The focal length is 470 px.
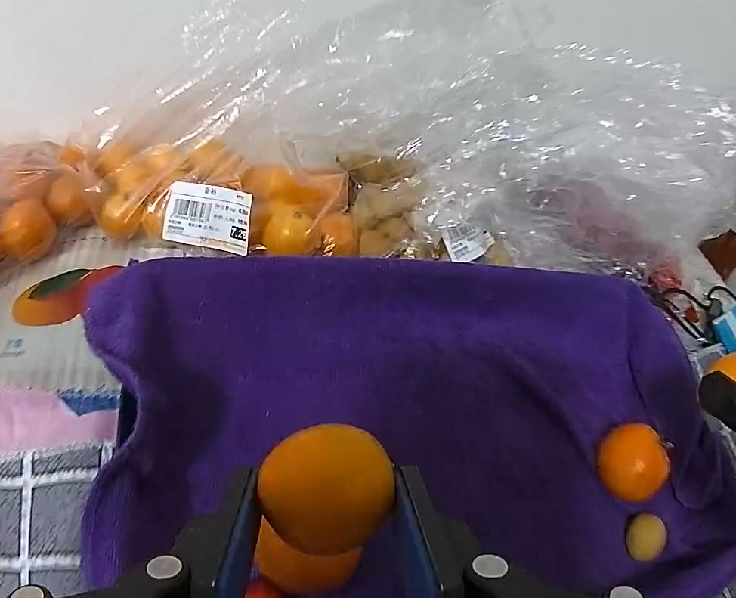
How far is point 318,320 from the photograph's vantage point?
0.241 metres

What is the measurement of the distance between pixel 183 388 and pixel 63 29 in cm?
26.6

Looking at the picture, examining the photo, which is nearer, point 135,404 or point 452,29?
point 135,404

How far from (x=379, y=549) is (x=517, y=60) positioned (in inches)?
10.92

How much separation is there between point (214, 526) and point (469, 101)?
270mm

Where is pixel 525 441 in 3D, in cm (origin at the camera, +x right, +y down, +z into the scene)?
(8.6, 7.4, 23.1)

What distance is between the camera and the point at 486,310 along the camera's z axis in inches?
10.76

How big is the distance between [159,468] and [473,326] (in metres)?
0.189

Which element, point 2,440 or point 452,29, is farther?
point 452,29

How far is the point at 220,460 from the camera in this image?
18.7 centimetres

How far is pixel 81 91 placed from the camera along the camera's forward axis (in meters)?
0.267

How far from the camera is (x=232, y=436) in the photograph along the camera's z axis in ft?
0.645

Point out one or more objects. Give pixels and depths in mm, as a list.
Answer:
- purple cloth (409,351): 253 mm
- oval kumquat (327,487): 98 mm
- mandarin (307,566): 143 mm
- barcode label (210,217): 257 mm

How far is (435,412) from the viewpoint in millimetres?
231

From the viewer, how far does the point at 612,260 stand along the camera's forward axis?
31.7cm

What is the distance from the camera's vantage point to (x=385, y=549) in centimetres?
17.7

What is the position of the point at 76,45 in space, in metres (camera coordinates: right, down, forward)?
(-0.194, -0.187, 0.243)

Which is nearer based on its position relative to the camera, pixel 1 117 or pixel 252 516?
pixel 252 516
